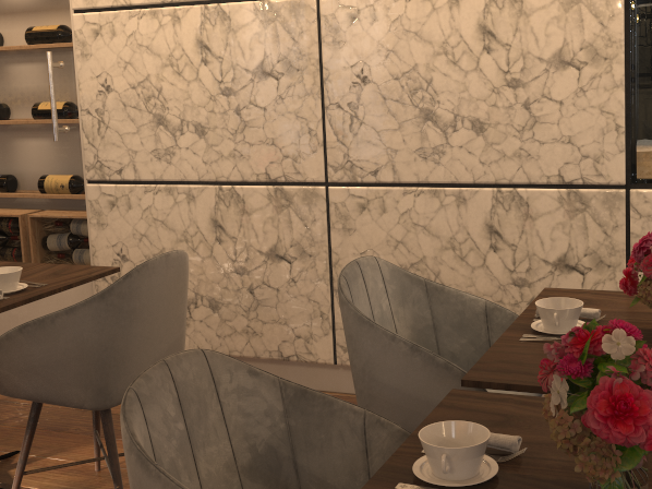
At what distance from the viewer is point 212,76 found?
166 inches

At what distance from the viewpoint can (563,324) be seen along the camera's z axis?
245 centimetres

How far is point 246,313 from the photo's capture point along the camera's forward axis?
4.37m

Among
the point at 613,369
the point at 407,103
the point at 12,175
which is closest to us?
the point at 613,369

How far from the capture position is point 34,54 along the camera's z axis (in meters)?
4.65

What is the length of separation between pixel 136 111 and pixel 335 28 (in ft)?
3.46

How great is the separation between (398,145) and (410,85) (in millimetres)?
250

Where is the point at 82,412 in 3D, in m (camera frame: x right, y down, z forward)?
(-1.04, 0.71, 4.23)

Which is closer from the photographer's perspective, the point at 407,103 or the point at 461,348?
the point at 461,348

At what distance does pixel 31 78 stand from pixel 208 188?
1.11 metres

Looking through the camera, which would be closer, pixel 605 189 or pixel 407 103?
pixel 605 189

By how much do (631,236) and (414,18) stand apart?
3.93 feet

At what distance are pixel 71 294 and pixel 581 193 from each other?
8.34 ft

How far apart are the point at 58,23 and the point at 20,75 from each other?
1.14 feet

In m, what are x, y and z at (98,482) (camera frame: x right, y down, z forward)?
(-0.80, 0.84, 3.50)

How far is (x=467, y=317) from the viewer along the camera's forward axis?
2912 mm

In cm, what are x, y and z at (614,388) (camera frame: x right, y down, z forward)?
(43, 21, 143)

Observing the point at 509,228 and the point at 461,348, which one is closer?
the point at 461,348

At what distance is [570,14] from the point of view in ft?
11.6

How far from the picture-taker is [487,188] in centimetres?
379

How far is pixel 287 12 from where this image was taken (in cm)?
401

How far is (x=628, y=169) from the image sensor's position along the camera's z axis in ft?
11.7

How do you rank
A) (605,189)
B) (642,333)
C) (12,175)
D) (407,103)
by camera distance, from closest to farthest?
(642,333) → (605,189) → (407,103) → (12,175)
